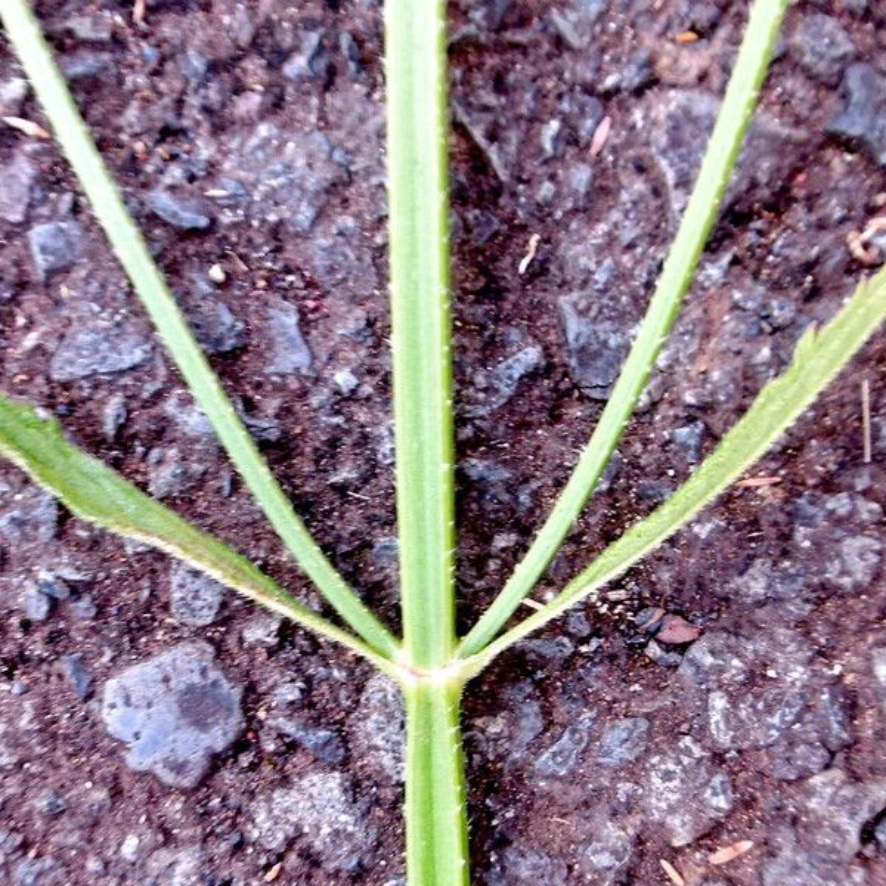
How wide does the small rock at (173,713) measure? Around 1.0 cm, I'd say.
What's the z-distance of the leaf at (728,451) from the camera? It's roughly 10.2 cm from the lens.
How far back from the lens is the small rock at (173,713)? 11.3 cm, roughly.
